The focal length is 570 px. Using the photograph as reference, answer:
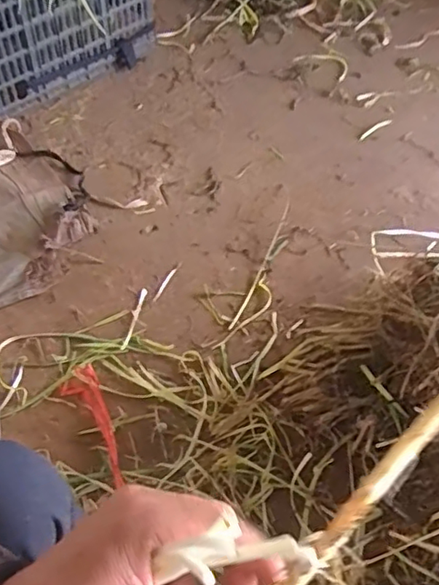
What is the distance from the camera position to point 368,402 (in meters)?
0.844

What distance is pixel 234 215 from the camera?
1178mm

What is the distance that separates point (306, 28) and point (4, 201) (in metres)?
0.947

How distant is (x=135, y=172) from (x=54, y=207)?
0.207 metres

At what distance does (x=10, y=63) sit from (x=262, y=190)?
62.9cm

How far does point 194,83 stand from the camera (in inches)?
58.73

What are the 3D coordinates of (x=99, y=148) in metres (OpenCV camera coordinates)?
(-0.269, -0.312, 1.287)

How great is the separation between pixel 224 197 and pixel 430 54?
28.68 inches

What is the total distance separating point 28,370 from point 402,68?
1.179m

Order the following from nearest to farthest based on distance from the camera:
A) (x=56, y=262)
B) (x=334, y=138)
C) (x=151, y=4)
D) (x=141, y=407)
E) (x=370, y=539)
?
(x=370, y=539), (x=141, y=407), (x=56, y=262), (x=334, y=138), (x=151, y=4)

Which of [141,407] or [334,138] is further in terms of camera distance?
[334,138]

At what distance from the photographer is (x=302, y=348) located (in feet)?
2.935

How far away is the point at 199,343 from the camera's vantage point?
0.970 metres

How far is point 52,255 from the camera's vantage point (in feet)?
3.475

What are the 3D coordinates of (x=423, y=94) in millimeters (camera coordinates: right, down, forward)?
(456, -446, 1488)

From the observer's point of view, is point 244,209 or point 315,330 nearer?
point 315,330

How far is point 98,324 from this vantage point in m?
0.990

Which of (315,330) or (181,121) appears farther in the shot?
(181,121)

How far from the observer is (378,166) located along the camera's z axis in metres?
1.293

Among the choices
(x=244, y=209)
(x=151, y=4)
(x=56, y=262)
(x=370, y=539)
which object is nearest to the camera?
(x=370, y=539)

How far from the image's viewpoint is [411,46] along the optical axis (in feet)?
5.288

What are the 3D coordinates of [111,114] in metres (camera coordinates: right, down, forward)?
(-0.255, -0.406, 1.367)

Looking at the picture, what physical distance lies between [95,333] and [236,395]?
26.8 cm
